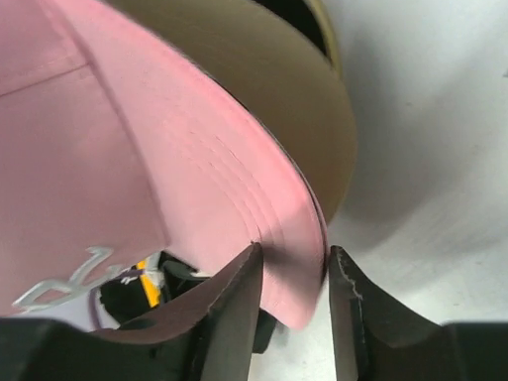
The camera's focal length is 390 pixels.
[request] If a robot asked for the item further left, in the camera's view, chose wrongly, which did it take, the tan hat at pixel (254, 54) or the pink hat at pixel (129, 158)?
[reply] the tan hat
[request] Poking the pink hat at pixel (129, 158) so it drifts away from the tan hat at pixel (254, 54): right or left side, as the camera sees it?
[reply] right
